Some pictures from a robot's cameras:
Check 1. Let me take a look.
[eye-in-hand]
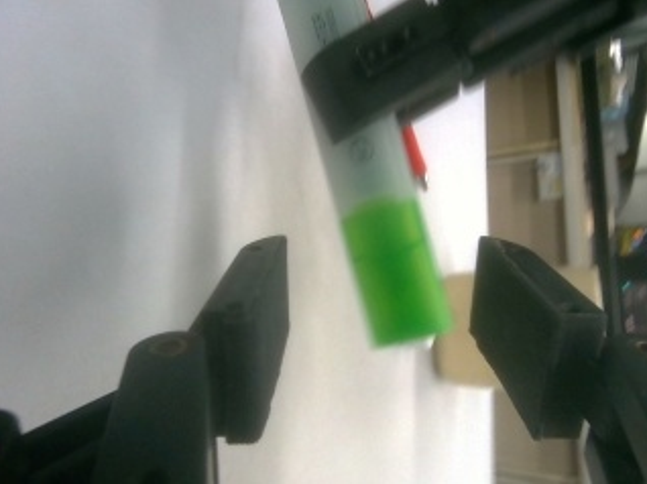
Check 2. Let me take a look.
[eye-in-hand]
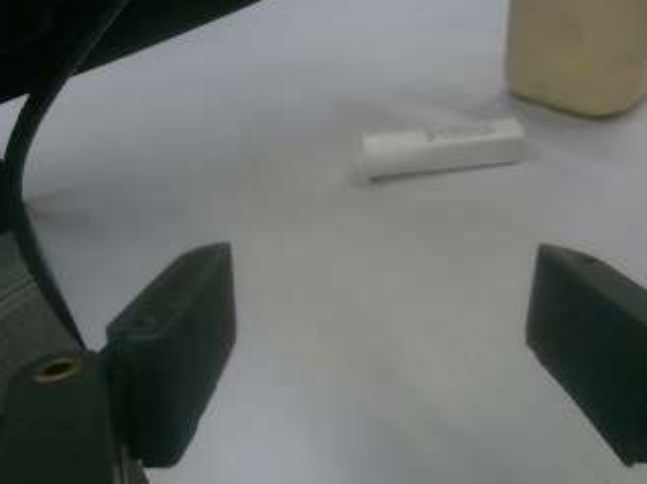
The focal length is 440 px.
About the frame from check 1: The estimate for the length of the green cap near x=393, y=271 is 3.9 centimeters.
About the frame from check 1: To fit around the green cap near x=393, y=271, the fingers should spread 2.2 centimeters.
